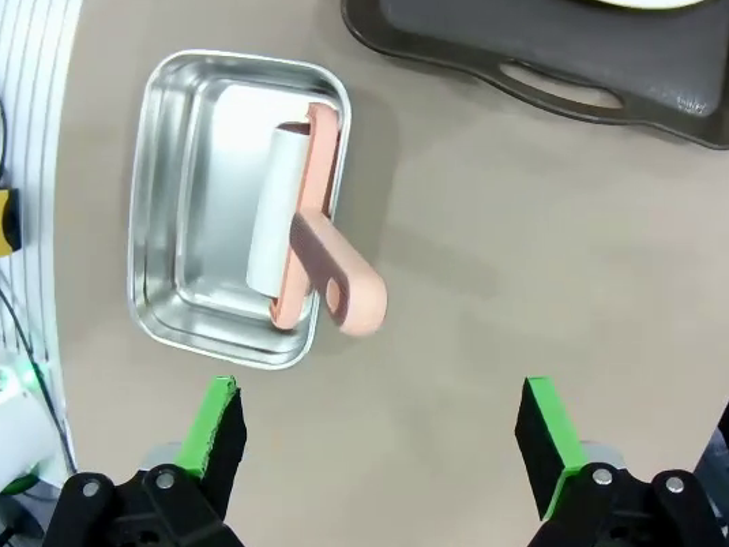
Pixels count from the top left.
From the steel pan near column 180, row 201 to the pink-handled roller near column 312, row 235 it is 6.0 inches.
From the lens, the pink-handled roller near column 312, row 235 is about 9.1 inches away.
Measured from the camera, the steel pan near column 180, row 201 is 13.1 inches away.
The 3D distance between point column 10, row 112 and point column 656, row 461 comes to 31.5 inches.
